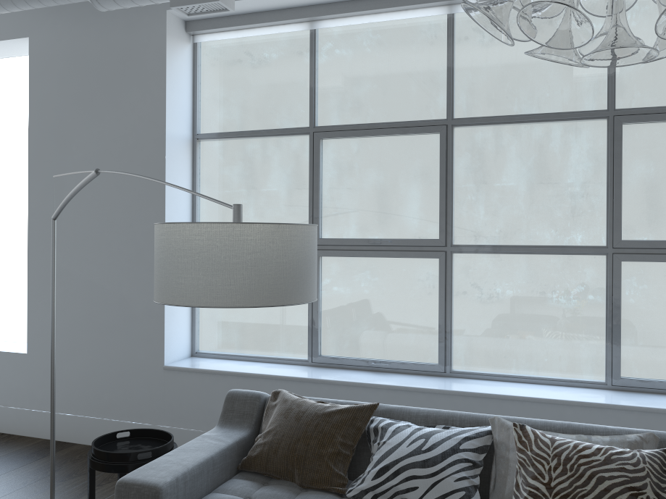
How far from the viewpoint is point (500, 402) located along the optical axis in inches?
138

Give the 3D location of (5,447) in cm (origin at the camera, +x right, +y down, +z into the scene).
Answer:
(-222, 134, 438)

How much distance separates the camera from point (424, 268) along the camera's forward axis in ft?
60.8

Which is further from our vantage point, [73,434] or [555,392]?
[73,434]

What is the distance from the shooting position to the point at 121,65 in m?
4.34

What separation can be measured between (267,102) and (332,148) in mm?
2171

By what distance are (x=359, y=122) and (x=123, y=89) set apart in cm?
1479

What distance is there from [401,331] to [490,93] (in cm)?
788

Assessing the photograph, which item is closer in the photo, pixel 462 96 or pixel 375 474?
pixel 375 474

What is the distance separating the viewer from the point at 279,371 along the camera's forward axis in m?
4.07

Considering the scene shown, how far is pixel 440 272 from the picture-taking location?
3.93 m

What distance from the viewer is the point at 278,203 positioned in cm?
1710

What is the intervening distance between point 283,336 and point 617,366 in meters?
13.3

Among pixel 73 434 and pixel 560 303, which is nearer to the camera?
pixel 73 434

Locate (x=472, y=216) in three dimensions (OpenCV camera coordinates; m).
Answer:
(4.30, -1.00, 19.73)

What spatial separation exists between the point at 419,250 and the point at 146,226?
182 cm

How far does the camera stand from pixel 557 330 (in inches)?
796

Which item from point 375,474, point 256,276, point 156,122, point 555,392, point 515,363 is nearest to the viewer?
point 256,276

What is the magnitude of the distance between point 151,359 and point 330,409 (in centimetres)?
189

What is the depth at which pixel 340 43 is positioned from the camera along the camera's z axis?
18324mm

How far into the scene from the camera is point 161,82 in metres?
4.23

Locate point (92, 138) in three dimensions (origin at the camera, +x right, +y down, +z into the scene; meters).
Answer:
(-1.66, -0.76, 4.43)

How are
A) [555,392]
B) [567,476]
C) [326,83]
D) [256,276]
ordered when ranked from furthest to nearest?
[326,83] > [555,392] > [567,476] > [256,276]
